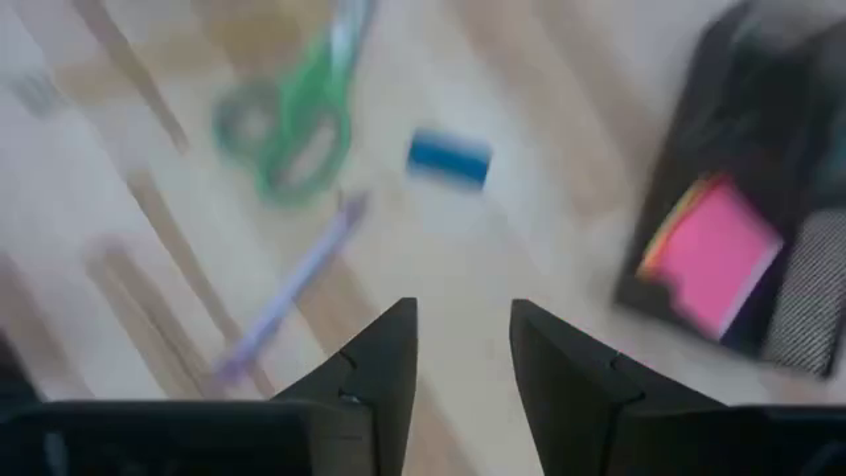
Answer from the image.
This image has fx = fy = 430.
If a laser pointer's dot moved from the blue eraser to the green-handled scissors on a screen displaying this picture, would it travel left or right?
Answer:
left
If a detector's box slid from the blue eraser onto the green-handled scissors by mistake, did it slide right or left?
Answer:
left
